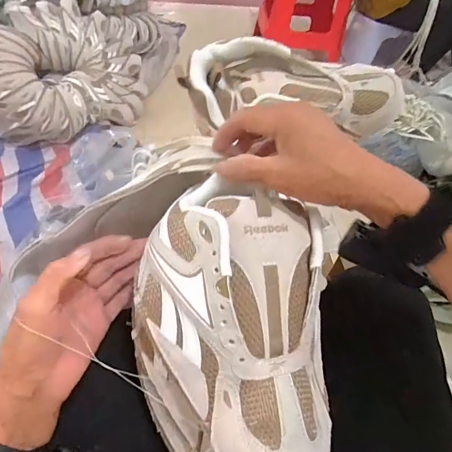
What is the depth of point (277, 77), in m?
0.365
